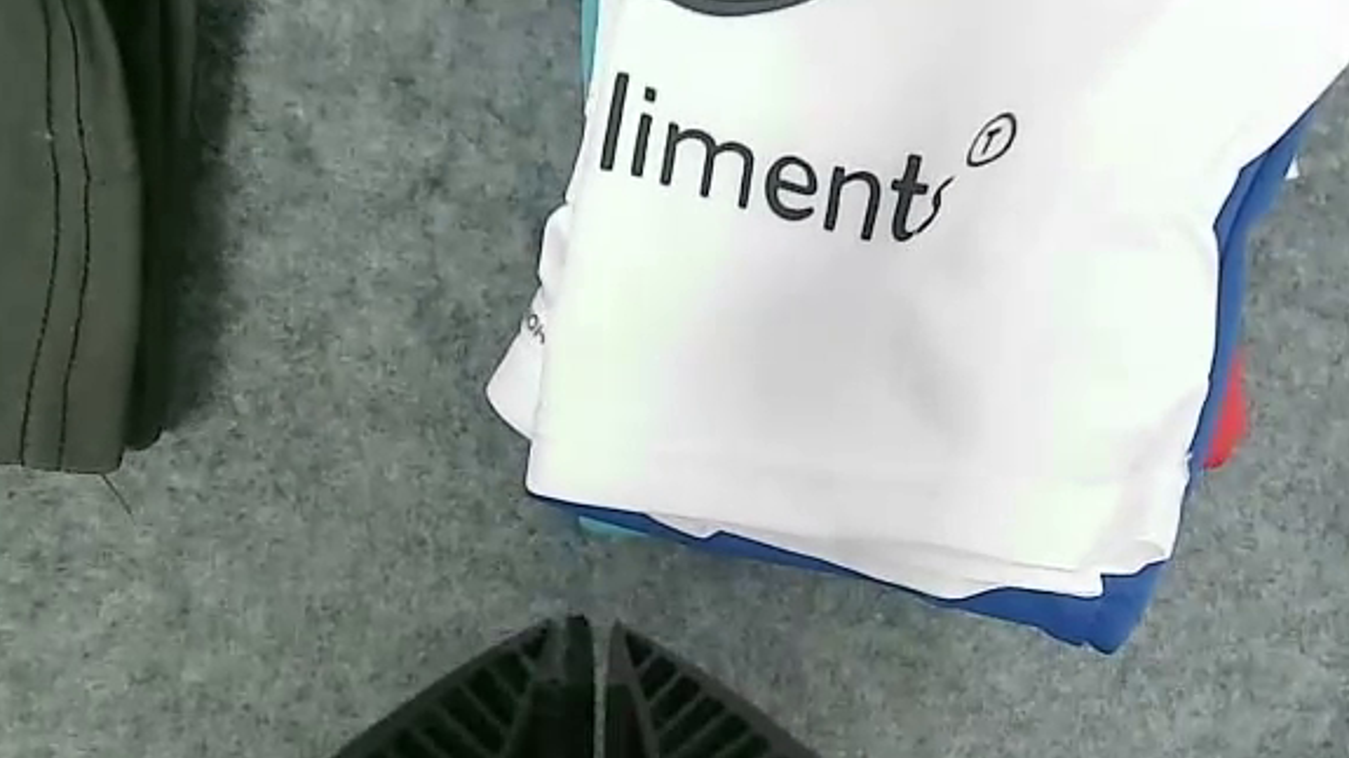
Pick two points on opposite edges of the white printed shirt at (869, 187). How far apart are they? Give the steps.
True size ≈ 13.5 cm
Edge pixels: (585, 116), (1244, 282)
Apparent size = √((1244 − 585)² + (282 − 116)²) = 680 px
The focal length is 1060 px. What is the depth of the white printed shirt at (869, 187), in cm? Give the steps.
Depth = focal length × true size ÷ apparent size = 1060 × 13.5 ÷ 680 = 21.0 cm
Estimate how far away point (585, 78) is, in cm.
25.3
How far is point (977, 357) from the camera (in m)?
0.205
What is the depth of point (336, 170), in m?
0.253
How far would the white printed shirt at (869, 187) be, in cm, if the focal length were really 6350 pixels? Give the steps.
Depth = focal length × true size ÷ apparent size = 6350 × 13.5 ÷ 680 = 126.1 cm
